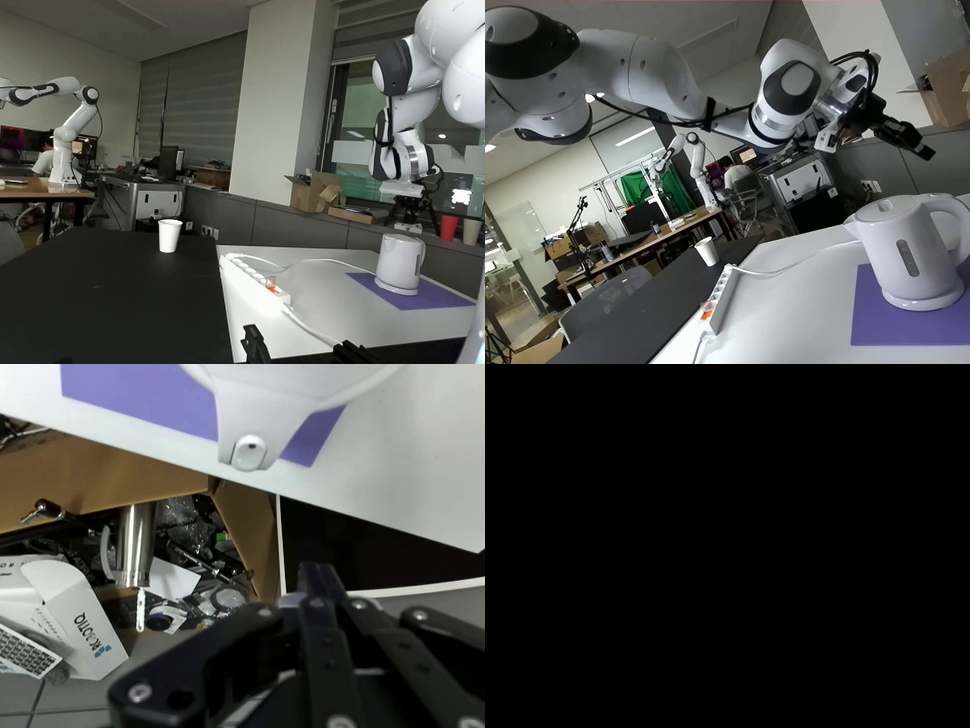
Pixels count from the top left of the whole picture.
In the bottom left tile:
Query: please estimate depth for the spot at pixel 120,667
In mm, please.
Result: Around 1191 mm
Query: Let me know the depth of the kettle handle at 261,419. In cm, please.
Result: Around 17.9 cm
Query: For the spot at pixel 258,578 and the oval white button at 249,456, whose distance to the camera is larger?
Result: The spot at pixel 258,578
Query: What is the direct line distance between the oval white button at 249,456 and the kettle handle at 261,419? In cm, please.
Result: Around 2.6 cm
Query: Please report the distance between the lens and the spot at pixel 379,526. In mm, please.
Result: Around 1070 mm
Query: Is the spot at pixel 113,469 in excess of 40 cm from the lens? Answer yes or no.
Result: Yes
